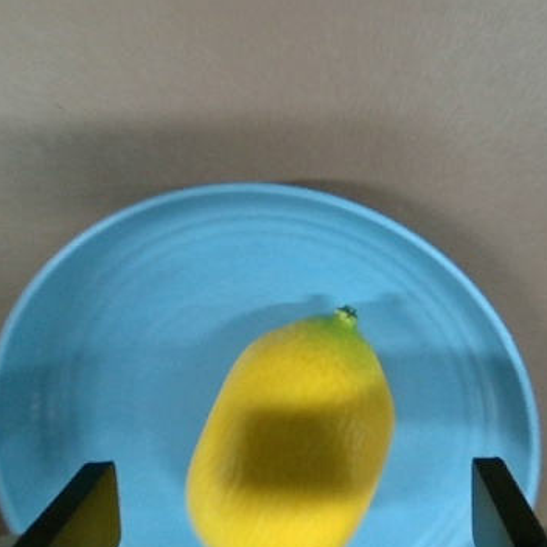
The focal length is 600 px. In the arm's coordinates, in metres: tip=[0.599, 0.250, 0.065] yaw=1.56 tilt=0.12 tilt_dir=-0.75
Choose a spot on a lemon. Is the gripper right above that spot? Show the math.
Lemon: at (289, 459)
Spot straight below the gripper: (302, 443)
Offset right in the picture ≈ -0.003 m
Offset up in the picture ≈ -0.005 m
Picture right, in the arm's axes = (cos(yaw), sin(yaw)) = (cos(1.56), sin(1.56)) = (0.011, 1.000)
Picture up, in the arm's axes = (-sin(yaw), cos(yaw)) = (-1.000, 0.011)
Move = offset right × picture right + offset up × picture up = -0.003 × (0.011, 1.000) + (-0.005) × (-1.000, 0.011) = (0.005, -0.003) m
Goal = tip + move = (0.599, 0.250) + (0.005, -0.003) = (0.604, 0.247) m
Length of the move = √(0.005² + (-0.003)²) = 0.006 m
Lined up (within 0.02 m)? 0.006 < 0.02, so yes
